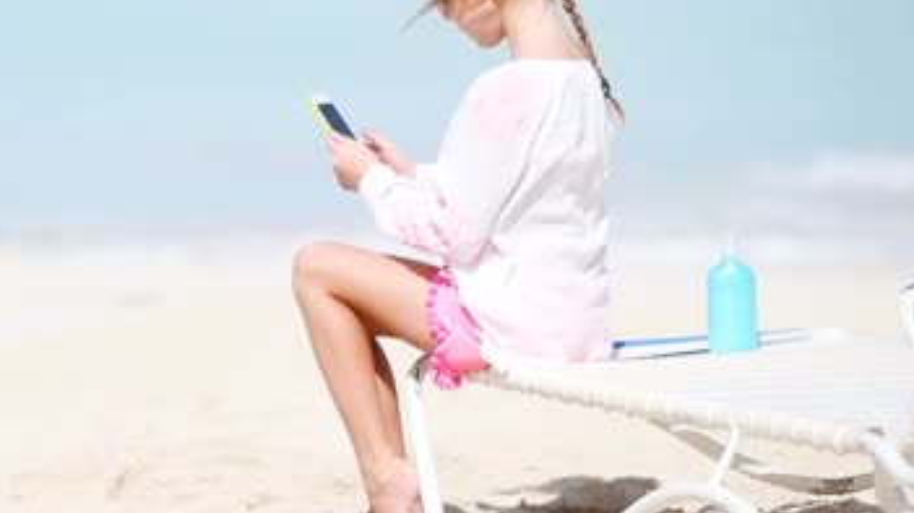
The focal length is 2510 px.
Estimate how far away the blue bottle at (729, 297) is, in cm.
491.8
